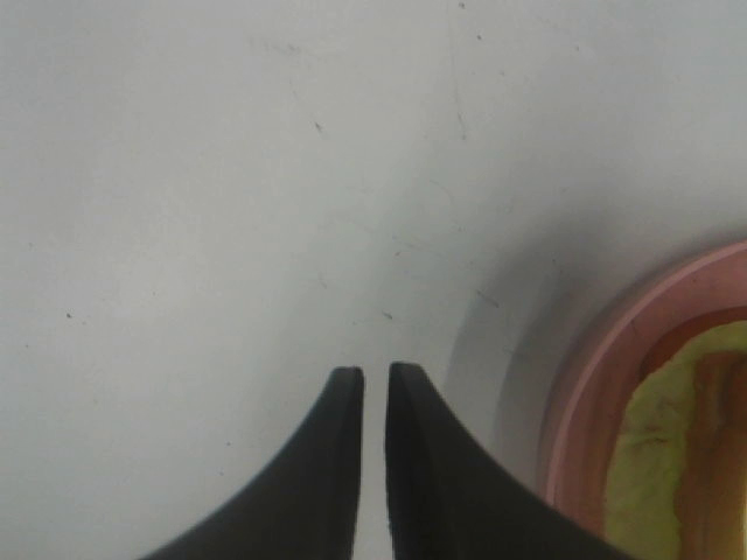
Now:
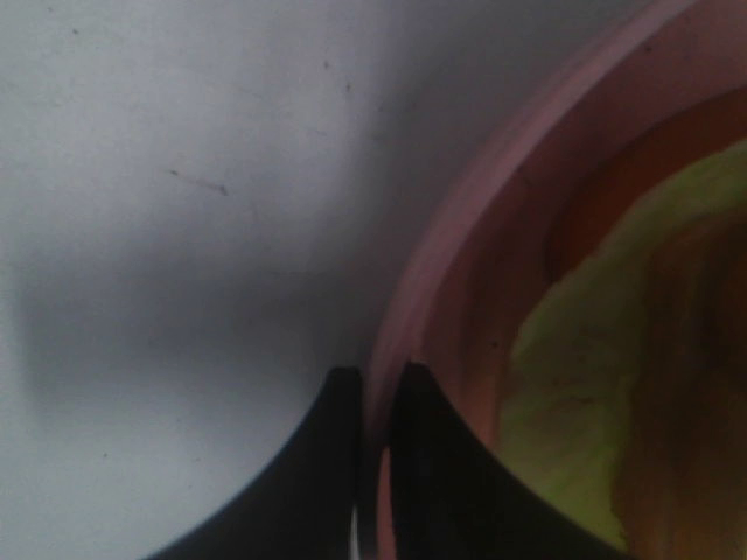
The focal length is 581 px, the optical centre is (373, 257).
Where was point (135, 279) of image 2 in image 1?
[451, 339]
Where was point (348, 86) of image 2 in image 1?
[566, 273]
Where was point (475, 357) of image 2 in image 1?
[610, 418]
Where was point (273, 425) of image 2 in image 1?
[490, 440]
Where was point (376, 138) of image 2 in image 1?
[574, 298]
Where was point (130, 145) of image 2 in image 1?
[470, 278]
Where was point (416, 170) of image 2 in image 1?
[589, 318]
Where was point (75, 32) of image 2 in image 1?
[466, 230]
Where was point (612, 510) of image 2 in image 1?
[680, 525]
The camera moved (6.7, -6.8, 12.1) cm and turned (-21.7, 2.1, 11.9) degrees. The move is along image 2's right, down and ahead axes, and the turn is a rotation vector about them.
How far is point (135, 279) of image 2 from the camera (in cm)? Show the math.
Same point in image 1: (451, 339)
Lens distortion: small
Corrected for the turn = (451, 339) rotated by (21.7, -2.1, -11.9) degrees = (423, 101)
Disparity in x = 423 - 135 = 288 px
Pixels from centre = 423 - 373 = 50 px
Depth = (focal length * move right - pixels from centre * move ahead) / disparity = (581 * 6.7 - 50 * 12.1) / 288 = (3892.7 - 605) / 288 = 3287.7 / 288 = 11.4 cm
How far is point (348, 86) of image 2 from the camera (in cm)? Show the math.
Same point in image 1: (566, 273)
Lens distortion: small
Corrected for the turn = (566, 273) rotated by (21.7, -2.1, -11.9) degrees = (532, 5)
Disparity in x = 532 - 348 = 184 px
Pixels from centre = 532 - 373 = 159 px
Depth = (focal length * move right - pixels from centre * move ahead) / disparity = (581 * 6.7 - 159 * 12.1) / 184 = (3892.7 - 1923.9) / 184 = 1968.8 / 184 = 10.7 cm
